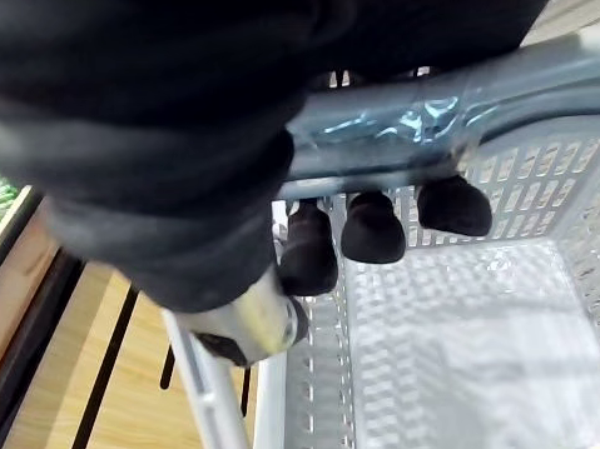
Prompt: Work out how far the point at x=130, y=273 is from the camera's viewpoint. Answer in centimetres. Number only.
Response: 6.5

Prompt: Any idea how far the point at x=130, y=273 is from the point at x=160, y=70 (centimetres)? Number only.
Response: 3.6

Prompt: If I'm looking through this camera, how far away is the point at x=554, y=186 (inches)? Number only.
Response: 11.2

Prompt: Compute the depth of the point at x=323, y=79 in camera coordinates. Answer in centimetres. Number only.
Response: 8.3

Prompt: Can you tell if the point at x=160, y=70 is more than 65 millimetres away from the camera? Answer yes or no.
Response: No.

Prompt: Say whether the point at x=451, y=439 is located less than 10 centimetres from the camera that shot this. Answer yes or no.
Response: No.

